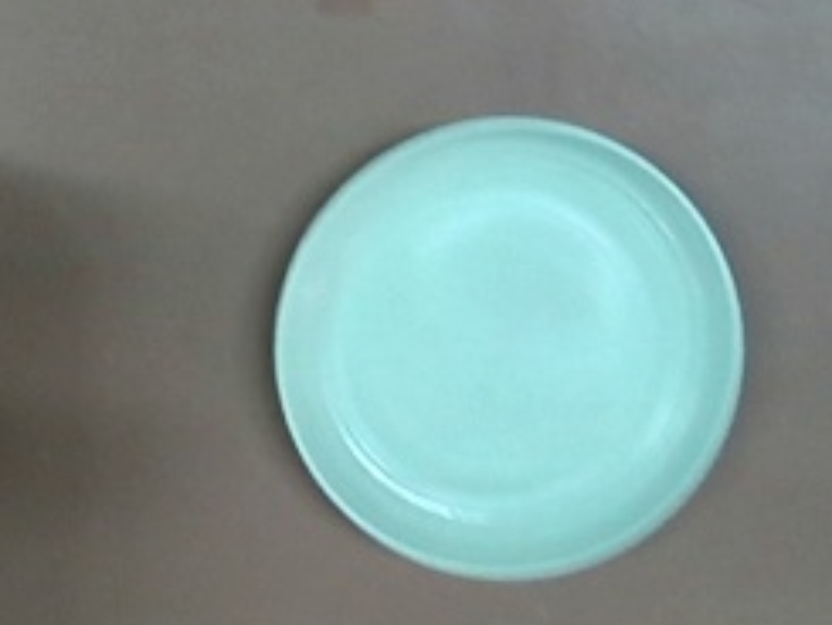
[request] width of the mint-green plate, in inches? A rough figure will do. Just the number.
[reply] 8
